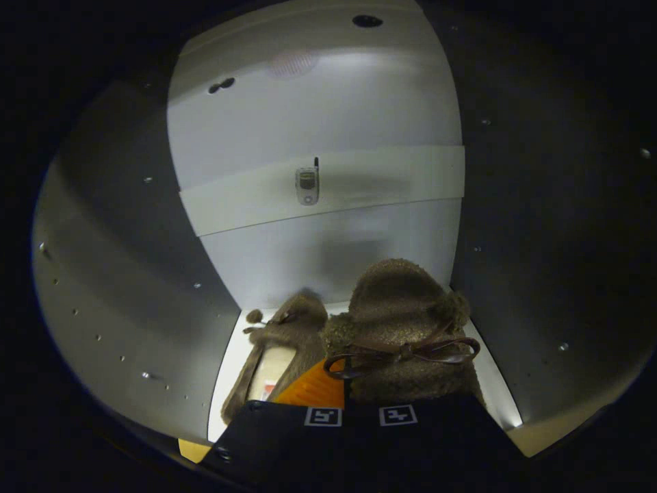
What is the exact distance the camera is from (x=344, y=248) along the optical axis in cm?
26.3

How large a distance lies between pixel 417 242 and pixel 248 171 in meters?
0.21

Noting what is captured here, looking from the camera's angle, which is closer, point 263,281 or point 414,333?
point 414,333

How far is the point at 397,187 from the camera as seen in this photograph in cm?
21.8

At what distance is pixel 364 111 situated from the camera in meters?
0.18

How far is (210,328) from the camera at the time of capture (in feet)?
0.81

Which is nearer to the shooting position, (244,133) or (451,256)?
(244,133)

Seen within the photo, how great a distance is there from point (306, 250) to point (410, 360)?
198 mm

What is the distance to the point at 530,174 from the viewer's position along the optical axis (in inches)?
4.04

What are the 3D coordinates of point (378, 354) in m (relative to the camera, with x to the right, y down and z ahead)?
(0.023, 0.061, 0.096)

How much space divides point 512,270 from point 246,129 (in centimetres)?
29.6

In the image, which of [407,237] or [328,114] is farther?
[407,237]

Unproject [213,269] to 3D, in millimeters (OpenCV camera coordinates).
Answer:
(-166, 35, 292)

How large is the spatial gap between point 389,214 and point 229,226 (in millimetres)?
187

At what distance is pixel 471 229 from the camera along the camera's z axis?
0.21 meters

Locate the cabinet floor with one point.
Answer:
[228,384]

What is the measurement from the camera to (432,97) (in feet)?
0.53

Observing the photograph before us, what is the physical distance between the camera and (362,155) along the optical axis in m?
0.20
